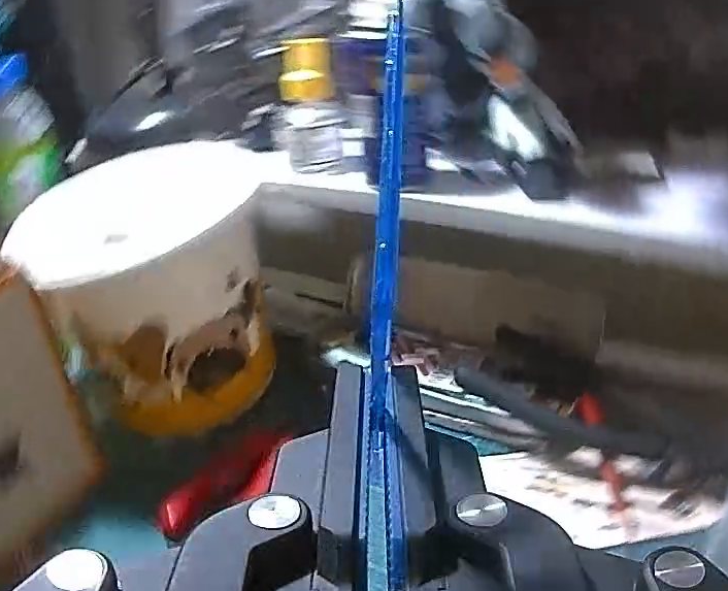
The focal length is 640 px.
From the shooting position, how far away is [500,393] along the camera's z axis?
0.352m

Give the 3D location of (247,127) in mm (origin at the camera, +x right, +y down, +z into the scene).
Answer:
(-86, -123, 453)

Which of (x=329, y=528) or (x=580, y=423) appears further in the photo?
(x=580, y=423)

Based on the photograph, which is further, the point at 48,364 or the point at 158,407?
the point at 158,407

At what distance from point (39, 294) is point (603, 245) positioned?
0.290 meters

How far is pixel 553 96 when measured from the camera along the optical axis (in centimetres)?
41.2

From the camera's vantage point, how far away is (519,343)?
0.378 m

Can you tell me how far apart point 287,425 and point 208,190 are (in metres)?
0.155

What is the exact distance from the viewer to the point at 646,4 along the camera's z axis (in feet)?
1.168

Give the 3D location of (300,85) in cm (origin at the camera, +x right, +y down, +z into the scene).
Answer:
(-4.0, -13.1, 38.2)

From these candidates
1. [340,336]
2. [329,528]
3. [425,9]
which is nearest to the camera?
[329,528]

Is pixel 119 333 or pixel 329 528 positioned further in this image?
pixel 119 333

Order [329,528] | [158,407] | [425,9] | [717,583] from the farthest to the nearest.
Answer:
[158,407]
[425,9]
[329,528]
[717,583]

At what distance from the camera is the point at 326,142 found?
38.9 cm

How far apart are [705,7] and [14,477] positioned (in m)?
0.498

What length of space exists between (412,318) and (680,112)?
239mm

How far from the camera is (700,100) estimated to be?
362 mm

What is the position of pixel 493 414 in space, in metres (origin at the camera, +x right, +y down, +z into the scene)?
(0.077, 0.072, 0.375)

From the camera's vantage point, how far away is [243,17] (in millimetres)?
414

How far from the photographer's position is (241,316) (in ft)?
1.246

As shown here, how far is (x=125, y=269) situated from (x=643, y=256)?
0.258 metres

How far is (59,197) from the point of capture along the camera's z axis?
401 mm

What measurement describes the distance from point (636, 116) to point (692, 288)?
4.80 inches
